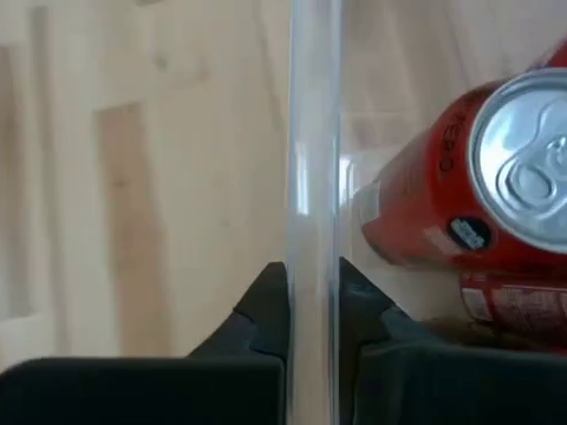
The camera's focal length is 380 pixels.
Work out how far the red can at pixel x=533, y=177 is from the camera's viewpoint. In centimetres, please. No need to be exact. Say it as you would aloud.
eleven centimetres
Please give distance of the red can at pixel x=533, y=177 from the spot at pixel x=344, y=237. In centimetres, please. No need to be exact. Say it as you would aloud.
fourteen centimetres
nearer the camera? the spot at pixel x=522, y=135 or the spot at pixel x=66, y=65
the spot at pixel x=522, y=135
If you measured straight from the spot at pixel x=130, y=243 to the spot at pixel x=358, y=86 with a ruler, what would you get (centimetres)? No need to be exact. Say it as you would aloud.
nineteen centimetres
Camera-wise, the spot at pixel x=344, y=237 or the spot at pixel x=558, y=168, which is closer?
the spot at pixel x=558, y=168
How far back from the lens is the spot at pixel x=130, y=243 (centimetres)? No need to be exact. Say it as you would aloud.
twenty-six centimetres
